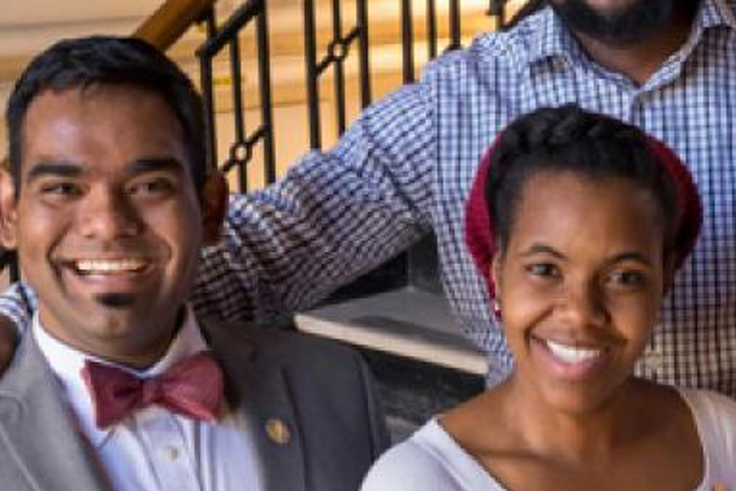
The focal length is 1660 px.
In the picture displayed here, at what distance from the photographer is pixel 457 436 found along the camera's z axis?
1.56m

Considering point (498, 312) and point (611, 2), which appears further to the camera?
point (611, 2)

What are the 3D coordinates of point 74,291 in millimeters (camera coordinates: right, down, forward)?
(-283, 45, 1647)

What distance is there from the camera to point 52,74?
66.1 inches

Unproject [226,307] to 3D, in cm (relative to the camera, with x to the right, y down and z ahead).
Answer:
(-18, 8, 213)

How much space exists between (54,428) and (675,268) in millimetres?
635

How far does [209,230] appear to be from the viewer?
5.86ft

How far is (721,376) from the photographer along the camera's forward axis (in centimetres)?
205

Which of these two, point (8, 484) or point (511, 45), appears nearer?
point (8, 484)

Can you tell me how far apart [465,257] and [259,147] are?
13.8ft

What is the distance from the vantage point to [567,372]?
152 centimetres

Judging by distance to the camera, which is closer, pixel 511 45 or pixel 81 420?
pixel 81 420

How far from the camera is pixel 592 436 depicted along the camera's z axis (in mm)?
1572

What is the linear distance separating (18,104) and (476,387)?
1.76 m

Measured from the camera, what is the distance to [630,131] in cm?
160

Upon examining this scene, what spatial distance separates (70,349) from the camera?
5.58 feet

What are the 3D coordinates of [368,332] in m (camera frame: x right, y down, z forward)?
(0.00, 0.18, 3.50)

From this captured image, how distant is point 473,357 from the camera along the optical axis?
326cm

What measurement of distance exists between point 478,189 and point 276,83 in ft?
13.9

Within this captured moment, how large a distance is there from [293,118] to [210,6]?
8.71ft

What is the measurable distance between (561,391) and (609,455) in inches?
3.8
